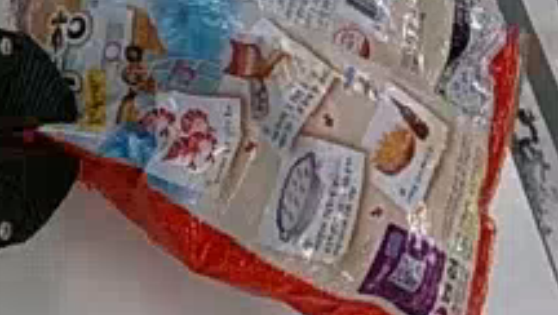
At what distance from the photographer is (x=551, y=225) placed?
7.216 feet

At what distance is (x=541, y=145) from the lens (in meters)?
2.436

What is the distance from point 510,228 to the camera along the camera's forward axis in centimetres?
40.6

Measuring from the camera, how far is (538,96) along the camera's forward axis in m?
2.617

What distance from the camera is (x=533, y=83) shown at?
2.652 meters

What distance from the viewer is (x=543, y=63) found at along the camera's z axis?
284.1cm

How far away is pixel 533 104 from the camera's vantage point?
2559mm

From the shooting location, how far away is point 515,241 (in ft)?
1.329
